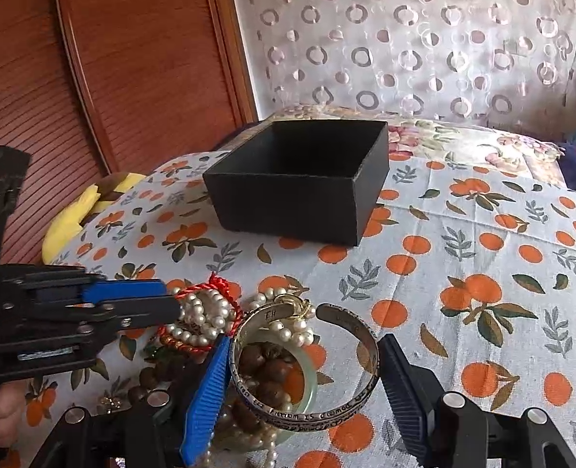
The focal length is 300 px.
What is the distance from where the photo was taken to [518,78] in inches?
50.73

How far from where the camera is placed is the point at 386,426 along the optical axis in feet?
0.372

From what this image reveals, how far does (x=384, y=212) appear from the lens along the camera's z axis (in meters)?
0.244

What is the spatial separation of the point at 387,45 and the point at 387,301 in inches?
79.57

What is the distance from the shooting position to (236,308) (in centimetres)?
18.5

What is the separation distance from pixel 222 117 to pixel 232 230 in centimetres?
116.5

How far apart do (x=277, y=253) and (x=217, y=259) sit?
1.98 inches

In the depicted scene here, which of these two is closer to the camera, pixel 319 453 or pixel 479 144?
pixel 319 453

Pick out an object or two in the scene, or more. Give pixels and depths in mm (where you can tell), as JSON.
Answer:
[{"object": "plush toy", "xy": [78, 215], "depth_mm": 511}, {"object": "headboard", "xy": [122, 59], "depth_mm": 760}, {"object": "ring-shaped bangle", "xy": [304, 387]}]

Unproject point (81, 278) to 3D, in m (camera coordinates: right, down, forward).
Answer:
(-0.138, 0.025, 0.164)

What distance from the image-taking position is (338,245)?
8.69 inches

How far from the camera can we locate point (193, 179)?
38.3 cm

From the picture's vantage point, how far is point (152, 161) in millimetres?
979

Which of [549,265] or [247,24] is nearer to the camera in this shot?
[549,265]

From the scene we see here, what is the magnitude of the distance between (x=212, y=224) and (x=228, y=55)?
1244 mm

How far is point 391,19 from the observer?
1.485 m

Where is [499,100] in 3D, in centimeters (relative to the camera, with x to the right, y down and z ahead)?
(134.2, -92.3, 145.6)
